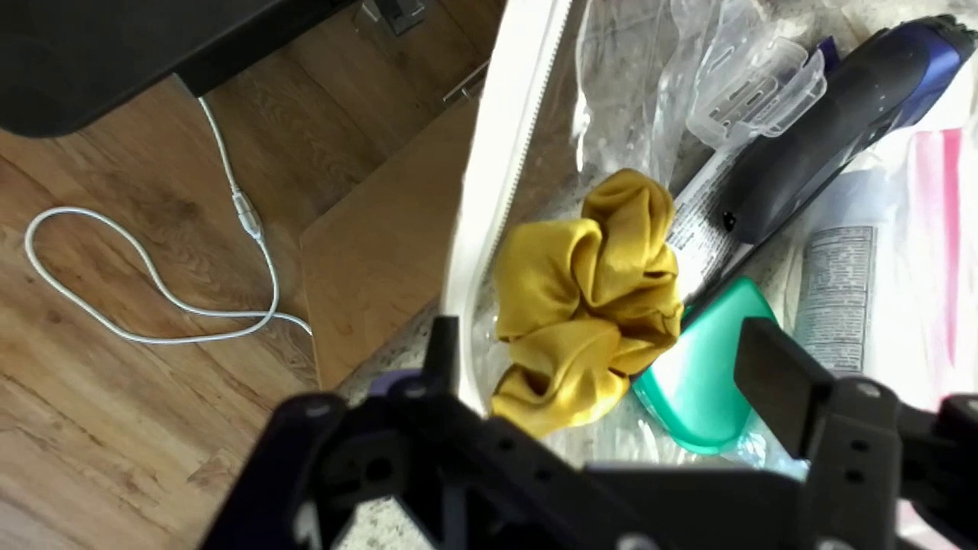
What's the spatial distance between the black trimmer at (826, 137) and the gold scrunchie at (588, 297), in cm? About 15.6 centimeters apart.
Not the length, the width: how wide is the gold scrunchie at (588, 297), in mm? I'd put it at 65 millimeters.
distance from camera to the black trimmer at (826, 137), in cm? That's 25.2 centimeters.
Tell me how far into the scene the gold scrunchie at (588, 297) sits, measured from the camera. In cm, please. Around 17.8 centimeters.
